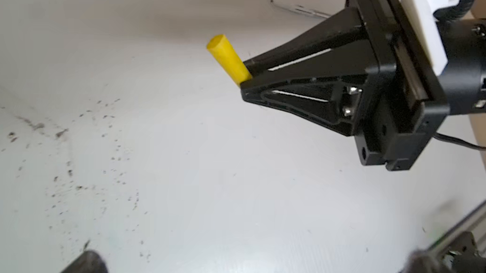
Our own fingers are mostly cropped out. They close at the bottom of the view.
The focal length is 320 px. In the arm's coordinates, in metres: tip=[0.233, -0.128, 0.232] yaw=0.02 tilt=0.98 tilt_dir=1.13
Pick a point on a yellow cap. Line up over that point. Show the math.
Yellow cap: pixel (220, 48)
Going straight down, the gripper lands at: (110, 240)
Error right in the picture ≈ 0.012 m
Error up in the picture ≈ 0.097 m
Picture right, in the arm's axes = (cos(yaw), sin(yaw)) = (cos(0.02), sin(0.02)) = (1.000, 0.020)
Picture up, in the arm's axes = (-sin(yaw), cos(yaw)) = (-0.020, 1.000)
Move = error right × picture right + error up × picture up = 0.012 × (1.000, 0.020) + 0.097 × (-0.020, 1.000) = (0.010, 0.097) m
Goal = tip + move = (0.233, -0.128) + (0.010, 0.097) = (0.243, -0.031) m
Distance to move = √(0.010² + 0.097²) = 0.098 m
Lined up before the move (within 0.02 m)? 0.098 ≥ 0.02, so no
